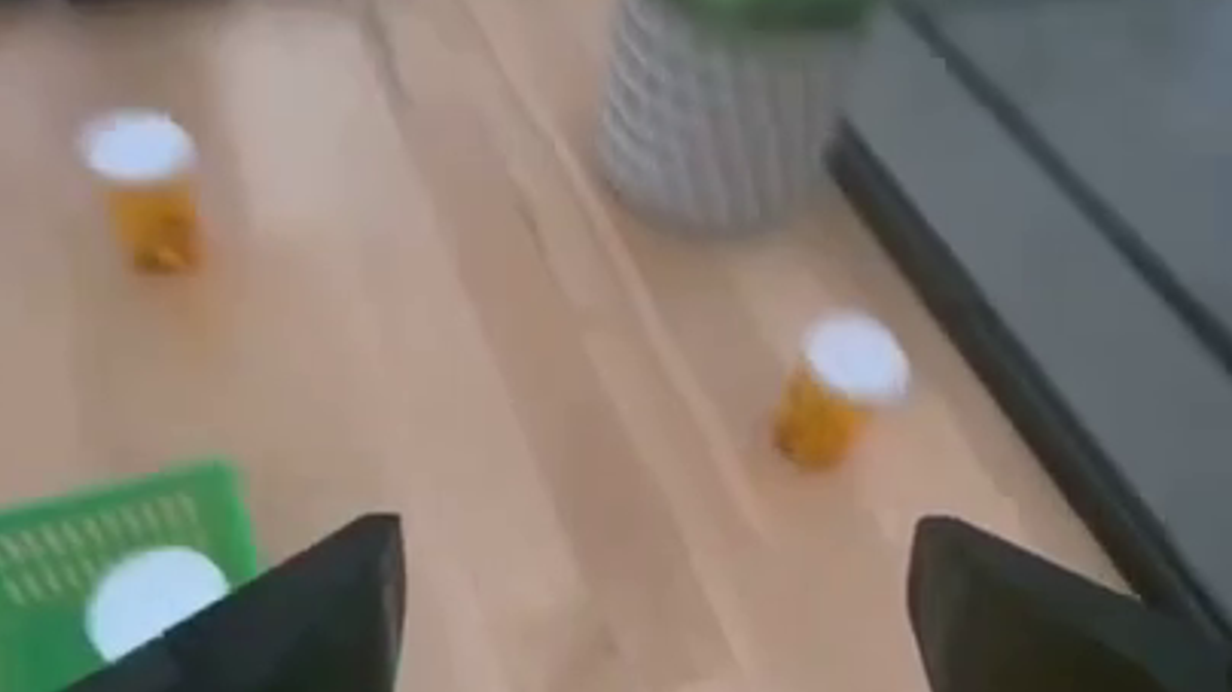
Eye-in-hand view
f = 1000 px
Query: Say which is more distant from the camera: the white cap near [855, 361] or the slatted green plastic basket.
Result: The white cap.
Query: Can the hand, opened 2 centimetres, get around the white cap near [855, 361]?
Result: No.
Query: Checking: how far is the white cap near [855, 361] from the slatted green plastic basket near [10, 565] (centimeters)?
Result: 34.8 centimetres.
